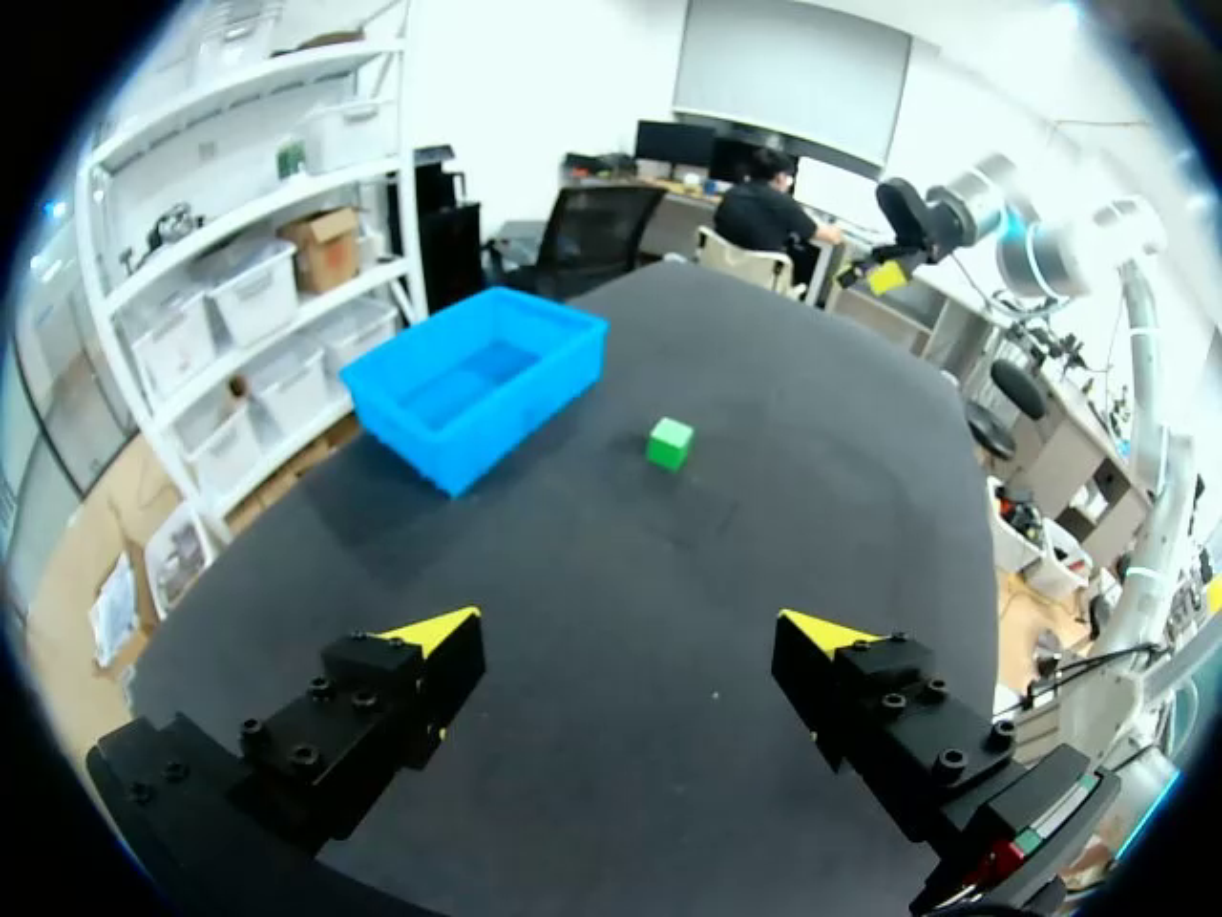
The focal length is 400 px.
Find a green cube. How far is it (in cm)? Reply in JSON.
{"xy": [673, 438], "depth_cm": 34.8}
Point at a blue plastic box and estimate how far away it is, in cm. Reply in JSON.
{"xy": [461, 386], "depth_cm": 40.6}
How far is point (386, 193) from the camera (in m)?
1.222
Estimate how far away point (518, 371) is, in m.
0.437
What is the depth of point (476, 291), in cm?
166.3
